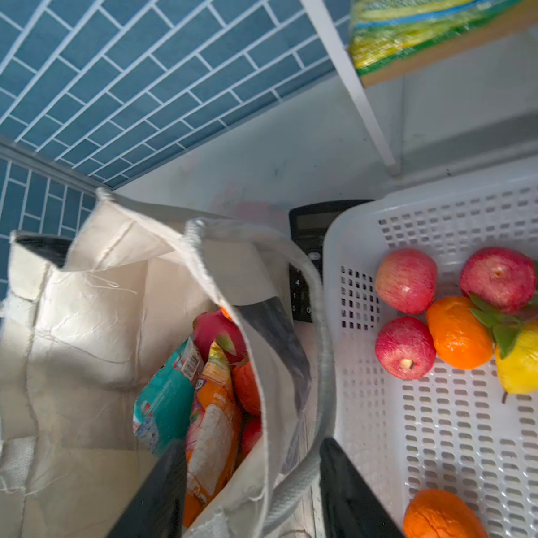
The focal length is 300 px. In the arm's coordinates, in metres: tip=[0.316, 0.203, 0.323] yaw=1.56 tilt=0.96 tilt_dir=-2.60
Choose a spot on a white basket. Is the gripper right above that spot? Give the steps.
White basket: at (432, 432)
Spot straight below the gripper: (413, 403)
Offset right in the picture ≈ 0.012 m
Offset up in the picture ≈ -0.026 m
Picture right, in the arm's axes = (cos(yaw), sin(yaw)) = (cos(1.56), sin(1.56)) = (0.011, 1.000)
Picture up, in the arm's axes = (-sin(yaw), cos(yaw)) = (-1.000, 0.011)
Move = offset right × picture right + offset up × picture up = 0.012 × (0.011, 1.000) + (-0.026) × (-1.000, 0.011) = (0.026, 0.012) m
Goal = tip + move = (0.316, 0.203) + (0.026, 0.012) = (0.342, 0.215) m
Distance to move = √(0.026² + 0.012²) = 0.029 m
Lined up (within 0.02 m)? 0.029 ≥ 0.02, so no
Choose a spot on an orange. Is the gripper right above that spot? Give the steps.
Orange: at (462, 339)
Spot straight below the gripper: (413, 403)
Offset right in the picture ≈ 0.055 m
Offset up in the picture ≈ 0.054 m
Picture right, in the arm's axes = (cos(yaw), sin(yaw)) = (cos(1.56), sin(1.56)) = (0.011, 1.000)
Picture up, in the arm's axes = (-sin(yaw), cos(yaw)) = (-1.000, 0.011)
Move = offset right × picture right + offset up × picture up = 0.055 × (0.011, 1.000) + 0.054 × (-1.000, 0.011) = (-0.053, 0.056) m
Goal = tip + move = (0.316, 0.203) + (-0.053, 0.056) = (0.263, 0.259) m
Distance to move = √((-0.053)² + 0.056²) = 0.077 m
Lined up (within 0.02 m)? 0.077 ≥ 0.02, so no
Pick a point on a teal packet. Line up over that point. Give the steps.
Teal packet: at (163, 402)
Spot straight below the gripper: (413, 403)
Offset right in the picture ≈ -0.202 m
Offset up in the picture ≈ 0.004 m
Picture right, in the arm's axes = (cos(yaw), sin(yaw)) = (cos(1.56), sin(1.56)) = (0.011, 1.000)
Picture up, in the arm's axes = (-sin(yaw), cos(yaw)) = (-1.000, 0.011)
Move = offset right × picture right + offset up × picture up = -0.202 × (0.011, 1.000) + 0.004 × (-1.000, 0.011) = (-0.006, -0.202) m
Goal = tip + move = (0.316, 0.203) + (-0.006, -0.202) = (0.310, 0.001) m
Distance to move = √((-0.006)² + (-0.202)²) = 0.202 m
Lined up before moving (within 0.02 m)? 0.202 ≥ 0.02, so no
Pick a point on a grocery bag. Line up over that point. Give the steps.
Grocery bag: at (110, 292)
Spot straight below the gripper: (413, 403)
Offset right in the picture ≈ -0.259 m
Offset up in the picture ≈ 0.113 m
Picture right, in the arm's axes = (cos(yaw), sin(yaw)) = (cos(1.56), sin(1.56)) = (0.011, 1.000)
Picture up, in the arm's axes = (-sin(yaw), cos(yaw)) = (-1.000, 0.011)
Move = offset right × picture right + offset up × picture up = -0.259 × (0.011, 1.000) + 0.113 × (-1.000, 0.011) = (-0.116, -0.258) m
Goal = tip + move = (0.316, 0.203) + (-0.116, -0.258) = (0.200, -0.055) m
Distance to move = √((-0.116)² + (-0.258)²) = 0.283 m
Lined up before moving (within 0.02 m)? 0.283 ≥ 0.02, so no
